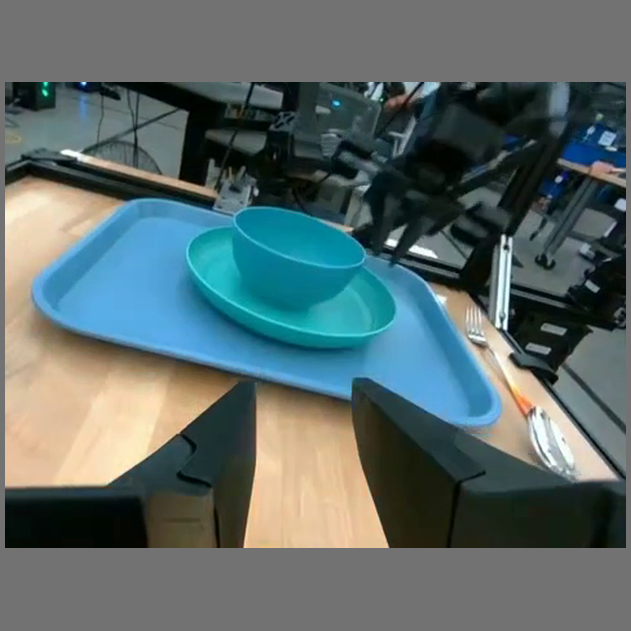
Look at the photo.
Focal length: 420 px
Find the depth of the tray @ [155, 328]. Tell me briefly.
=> It's 39.6 cm away.
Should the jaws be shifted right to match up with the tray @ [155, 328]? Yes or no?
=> No
